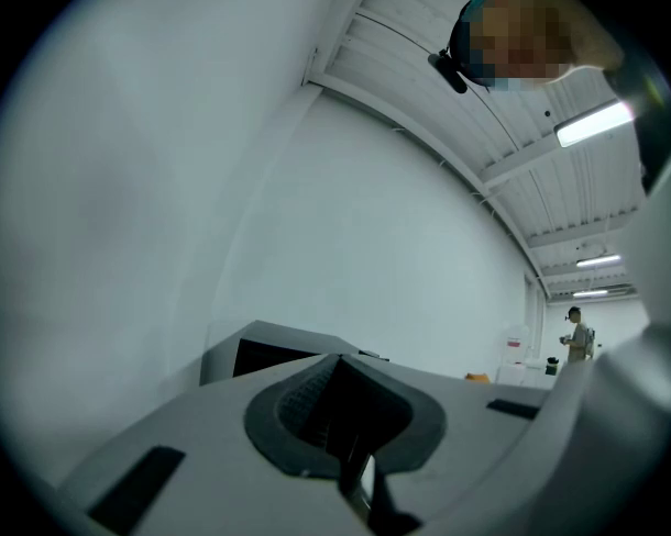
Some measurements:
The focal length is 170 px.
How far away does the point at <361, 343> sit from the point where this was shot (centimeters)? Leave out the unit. 77.6
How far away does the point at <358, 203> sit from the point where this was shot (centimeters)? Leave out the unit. 91.3
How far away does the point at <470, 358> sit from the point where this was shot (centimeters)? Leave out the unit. 109.2
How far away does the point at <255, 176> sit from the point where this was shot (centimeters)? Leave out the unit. 68.8
